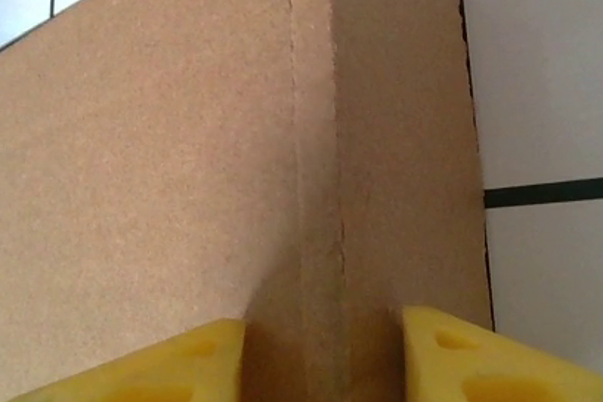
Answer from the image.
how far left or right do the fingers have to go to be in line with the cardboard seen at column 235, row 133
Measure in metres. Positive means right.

-0.015

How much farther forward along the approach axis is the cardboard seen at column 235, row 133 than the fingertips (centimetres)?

2.2

